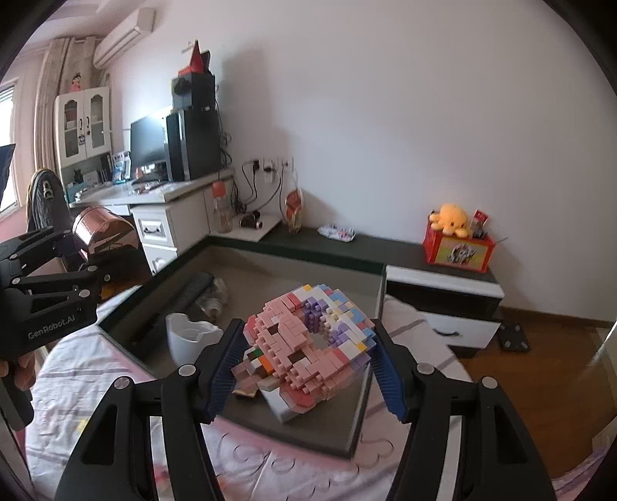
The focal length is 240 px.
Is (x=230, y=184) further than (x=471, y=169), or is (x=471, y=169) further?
(x=230, y=184)

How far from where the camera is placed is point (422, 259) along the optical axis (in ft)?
3.329

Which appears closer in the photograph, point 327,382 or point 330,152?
point 327,382

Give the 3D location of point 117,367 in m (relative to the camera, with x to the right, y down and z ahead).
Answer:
(-0.220, 0.122, 0.197)

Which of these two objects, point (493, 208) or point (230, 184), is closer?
point (493, 208)

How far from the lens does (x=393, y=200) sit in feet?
3.608

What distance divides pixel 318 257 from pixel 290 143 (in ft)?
3.307

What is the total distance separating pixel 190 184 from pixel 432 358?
1114 millimetres

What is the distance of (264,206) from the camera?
4.339ft

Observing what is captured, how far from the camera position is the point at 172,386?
0.061 meters

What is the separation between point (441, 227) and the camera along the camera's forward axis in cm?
90.3

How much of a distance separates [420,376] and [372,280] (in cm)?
24.3

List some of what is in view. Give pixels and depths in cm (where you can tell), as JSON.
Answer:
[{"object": "pastel building-block model", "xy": [308, 346], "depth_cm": 9.2}, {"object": "striped tablecloth", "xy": [89, 369]}]

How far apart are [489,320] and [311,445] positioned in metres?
1.103

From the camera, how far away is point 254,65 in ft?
3.039

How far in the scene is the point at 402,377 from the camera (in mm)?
69

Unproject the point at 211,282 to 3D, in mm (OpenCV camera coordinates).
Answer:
(-115, 22, 279)

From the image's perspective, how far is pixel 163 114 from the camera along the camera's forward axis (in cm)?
104.8
